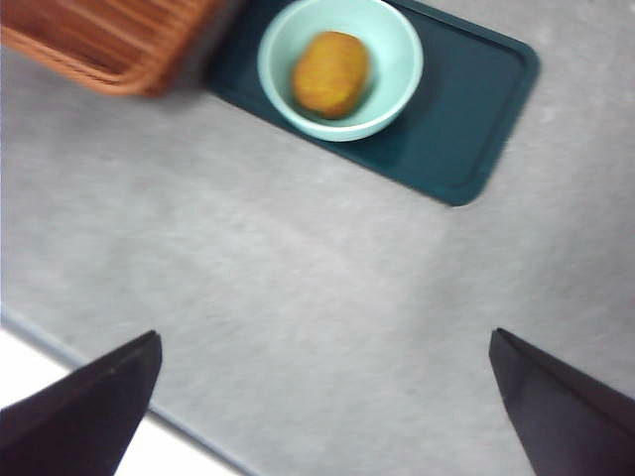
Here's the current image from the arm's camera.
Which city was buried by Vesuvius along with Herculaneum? Pompeii
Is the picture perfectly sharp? No, it is somewhat soft and blurry.
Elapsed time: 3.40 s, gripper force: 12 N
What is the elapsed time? 3.40 s
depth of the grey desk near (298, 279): 0.363 meters
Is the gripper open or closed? The gripper is open, with its jaws apart.
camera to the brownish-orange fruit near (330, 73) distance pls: 0.353 meters
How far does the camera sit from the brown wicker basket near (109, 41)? 0.419 meters
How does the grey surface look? mottled, like concrete
